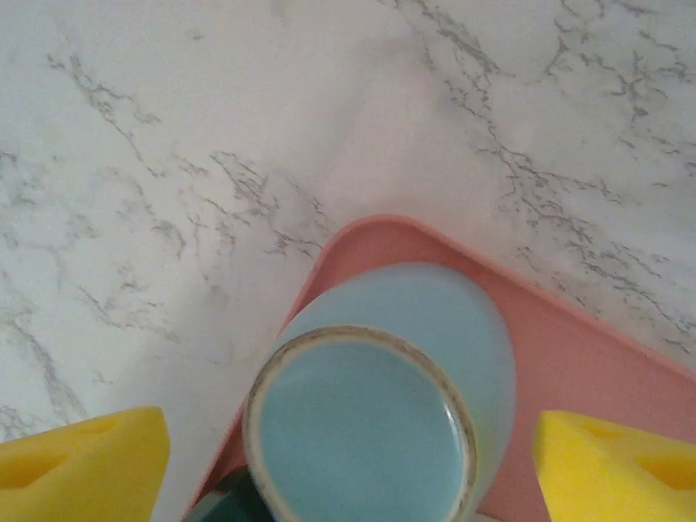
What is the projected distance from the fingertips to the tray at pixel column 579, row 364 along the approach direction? 7.5 centimetres.
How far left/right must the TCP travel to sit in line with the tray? Right: 9.5 centimetres.
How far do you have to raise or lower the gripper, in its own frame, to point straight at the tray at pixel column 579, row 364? Down: 4.0 centimetres.
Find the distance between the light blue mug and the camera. 9.5 centimetres.
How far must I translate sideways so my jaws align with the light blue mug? Right: 0.7 centimetres.
